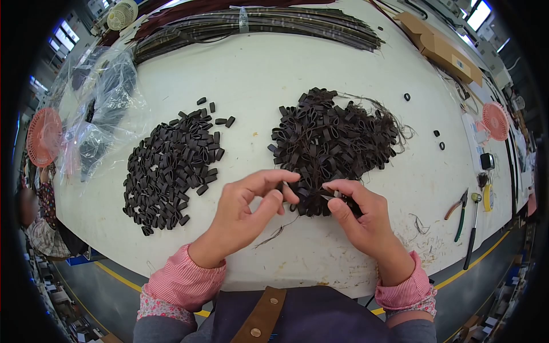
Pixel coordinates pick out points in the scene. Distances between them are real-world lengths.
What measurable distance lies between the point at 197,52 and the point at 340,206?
0.53 m

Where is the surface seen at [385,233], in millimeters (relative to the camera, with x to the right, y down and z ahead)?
(132, 72, 191)

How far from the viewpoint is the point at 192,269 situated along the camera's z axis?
180mm

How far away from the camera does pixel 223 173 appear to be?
29.6cm

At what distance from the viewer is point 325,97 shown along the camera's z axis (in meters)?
0.31

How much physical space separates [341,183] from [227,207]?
14.0 centimetres

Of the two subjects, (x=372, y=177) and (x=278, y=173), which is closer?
(x=278, y=173)

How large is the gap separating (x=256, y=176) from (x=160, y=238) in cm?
25.6

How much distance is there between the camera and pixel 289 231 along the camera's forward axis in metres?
0.28

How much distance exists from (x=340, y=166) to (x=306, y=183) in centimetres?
6.7

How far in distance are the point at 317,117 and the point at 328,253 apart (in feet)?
0.78

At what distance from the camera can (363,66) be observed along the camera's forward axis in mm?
355

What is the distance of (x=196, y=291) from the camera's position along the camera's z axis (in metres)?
0.19

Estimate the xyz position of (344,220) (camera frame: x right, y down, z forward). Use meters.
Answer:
(0.077, 0.053, 0.207)

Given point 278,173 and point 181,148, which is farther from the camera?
point 181,148

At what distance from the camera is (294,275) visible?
0.27 m

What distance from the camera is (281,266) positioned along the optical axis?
10.58 inches

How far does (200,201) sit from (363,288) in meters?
0.34

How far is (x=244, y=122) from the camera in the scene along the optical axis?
31.6 cm

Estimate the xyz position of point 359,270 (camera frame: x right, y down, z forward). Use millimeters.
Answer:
(140, 169, 268)
